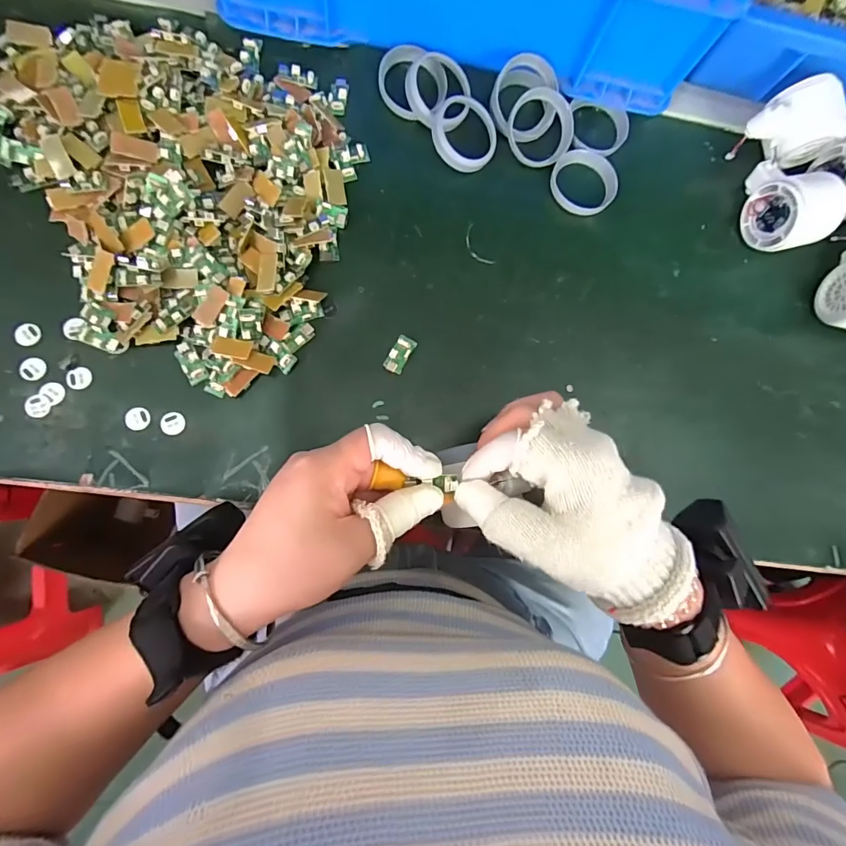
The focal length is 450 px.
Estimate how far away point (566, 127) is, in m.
0.389
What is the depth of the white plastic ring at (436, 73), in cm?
38.6
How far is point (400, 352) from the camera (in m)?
0.360
